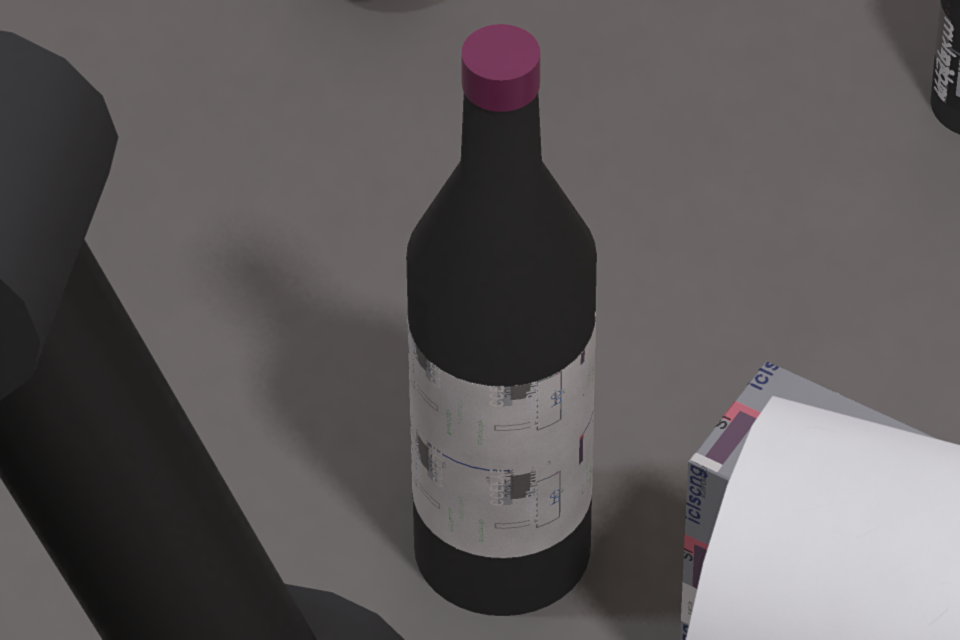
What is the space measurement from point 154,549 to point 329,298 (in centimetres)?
50.5

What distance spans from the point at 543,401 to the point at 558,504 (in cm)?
7.1

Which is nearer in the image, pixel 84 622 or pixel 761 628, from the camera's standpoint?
pixel 761 628

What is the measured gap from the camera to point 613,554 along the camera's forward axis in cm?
192.1

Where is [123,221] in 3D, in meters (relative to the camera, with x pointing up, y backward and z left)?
(0.045, -2.051, 0.163)

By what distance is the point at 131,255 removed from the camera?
2.037m

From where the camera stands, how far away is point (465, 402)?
179.9 centimetres

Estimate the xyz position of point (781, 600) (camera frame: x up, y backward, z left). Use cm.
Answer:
(-7.7, -122.6, -8.3)

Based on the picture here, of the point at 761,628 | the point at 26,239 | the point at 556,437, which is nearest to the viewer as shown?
the point at 761,628

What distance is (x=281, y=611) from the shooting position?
62.23 inches

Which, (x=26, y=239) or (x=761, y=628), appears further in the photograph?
(x=26, y=239)

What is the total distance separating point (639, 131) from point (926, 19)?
0.156m

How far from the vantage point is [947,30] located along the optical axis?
2.046 meters

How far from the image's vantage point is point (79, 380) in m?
1.472

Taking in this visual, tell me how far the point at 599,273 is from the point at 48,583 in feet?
0.973

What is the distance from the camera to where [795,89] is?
2104 millimetres

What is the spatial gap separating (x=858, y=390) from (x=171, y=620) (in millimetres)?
521

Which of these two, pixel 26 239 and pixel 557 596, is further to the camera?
pixel 557 596

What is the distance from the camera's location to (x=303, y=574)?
191.5 cm

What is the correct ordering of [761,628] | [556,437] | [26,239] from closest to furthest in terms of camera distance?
[761,628]
[26,239]
[556,437]

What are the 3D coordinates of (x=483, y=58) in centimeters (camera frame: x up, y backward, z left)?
(9.9, -169.6, -0.1)

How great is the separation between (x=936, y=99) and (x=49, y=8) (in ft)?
1.394

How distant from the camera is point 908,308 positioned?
201.3 cm
